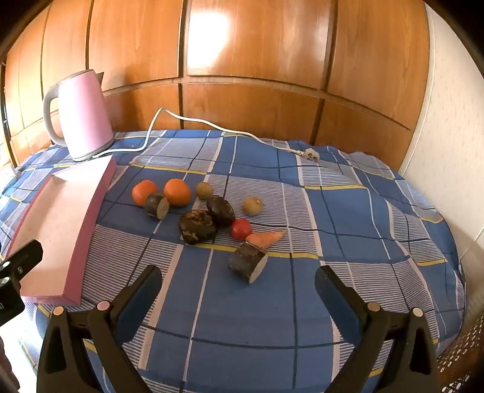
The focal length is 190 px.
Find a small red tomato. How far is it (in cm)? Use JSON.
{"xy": [241, 228], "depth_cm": 21.5}
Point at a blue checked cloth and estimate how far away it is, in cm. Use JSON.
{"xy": [212, 332], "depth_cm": 13.8}
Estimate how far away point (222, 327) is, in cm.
14.3
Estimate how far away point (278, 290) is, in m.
0.177
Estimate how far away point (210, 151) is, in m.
0.398
